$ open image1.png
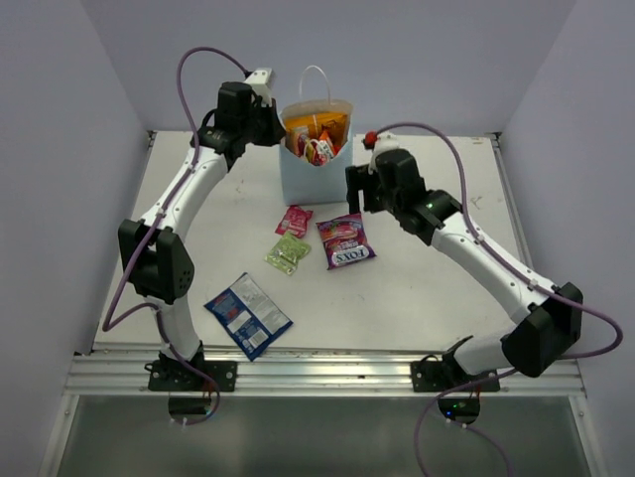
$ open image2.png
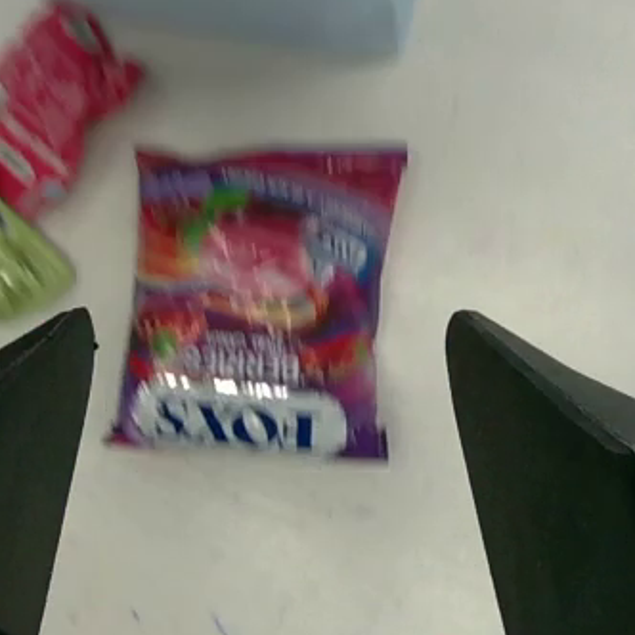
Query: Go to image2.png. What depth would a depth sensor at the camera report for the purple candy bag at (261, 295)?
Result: 349mm
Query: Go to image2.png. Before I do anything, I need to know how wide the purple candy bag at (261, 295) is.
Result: 117mm
